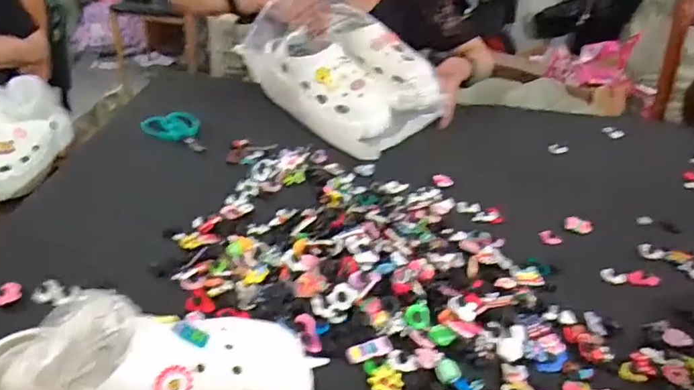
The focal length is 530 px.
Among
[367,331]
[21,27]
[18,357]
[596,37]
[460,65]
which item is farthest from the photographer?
[596,37]

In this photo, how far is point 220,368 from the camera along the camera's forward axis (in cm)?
37.8

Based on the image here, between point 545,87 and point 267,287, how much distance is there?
1244 mm

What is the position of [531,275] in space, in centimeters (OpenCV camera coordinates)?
(21.0, 9.1, 61.5)

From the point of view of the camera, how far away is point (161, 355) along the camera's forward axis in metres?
0.358

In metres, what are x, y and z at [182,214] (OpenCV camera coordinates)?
(-0.246, 0.028, 0.787)

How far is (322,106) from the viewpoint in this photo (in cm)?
86.5

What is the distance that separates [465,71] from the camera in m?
1.014

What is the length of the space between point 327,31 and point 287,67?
0.097 metres

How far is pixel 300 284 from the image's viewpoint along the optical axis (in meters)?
0.561

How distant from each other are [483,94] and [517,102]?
4.26 inches

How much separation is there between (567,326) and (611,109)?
212.0cm

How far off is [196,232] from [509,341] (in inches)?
14.48

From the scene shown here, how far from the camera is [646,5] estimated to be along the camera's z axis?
2.476 meters

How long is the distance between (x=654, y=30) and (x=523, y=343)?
2427mm

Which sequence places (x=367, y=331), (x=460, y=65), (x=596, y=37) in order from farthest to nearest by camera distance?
(x=596, y=37) > (x=460, y=65) > (x=367, y=331)

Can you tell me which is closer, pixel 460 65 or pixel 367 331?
pixel 367 331

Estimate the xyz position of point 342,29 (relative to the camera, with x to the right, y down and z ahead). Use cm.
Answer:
(-0.9, -28.6, 92.3)

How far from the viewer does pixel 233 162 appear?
0.794 meters

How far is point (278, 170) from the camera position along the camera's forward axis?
75.9cm

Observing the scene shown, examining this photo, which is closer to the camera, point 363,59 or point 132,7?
point 363,59

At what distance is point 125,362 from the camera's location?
34.4 cm
